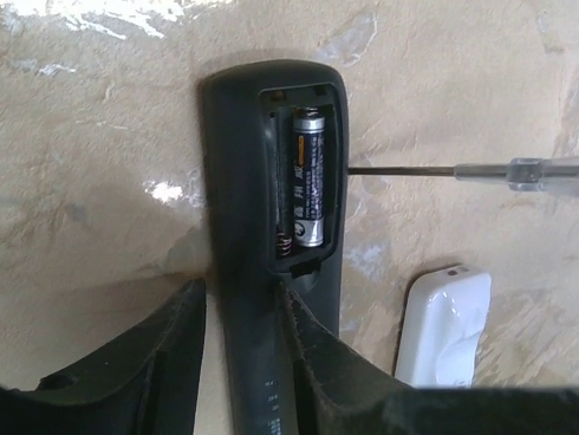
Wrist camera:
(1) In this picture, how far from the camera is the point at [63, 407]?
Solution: 4.1 cm
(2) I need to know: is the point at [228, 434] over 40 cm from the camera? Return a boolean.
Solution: False
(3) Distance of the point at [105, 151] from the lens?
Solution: 12.5 cm
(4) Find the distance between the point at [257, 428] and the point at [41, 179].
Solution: 11.6 cm
